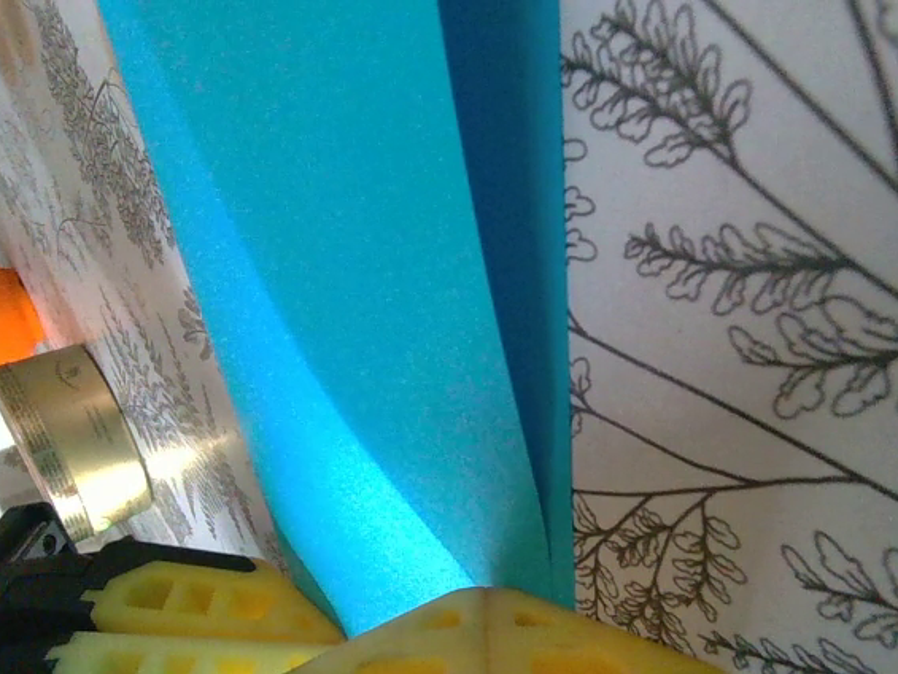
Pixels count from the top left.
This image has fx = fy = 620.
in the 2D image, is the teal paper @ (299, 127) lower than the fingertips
No.
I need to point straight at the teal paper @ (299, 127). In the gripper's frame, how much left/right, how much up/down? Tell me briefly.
Move 1.0 inches to the left and 2.7 inches up.
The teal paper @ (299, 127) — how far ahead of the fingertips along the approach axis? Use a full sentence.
In the pointing direction, the distance still to close between the jaws and the teal paper @ (299, 127) is 0.8 inches.
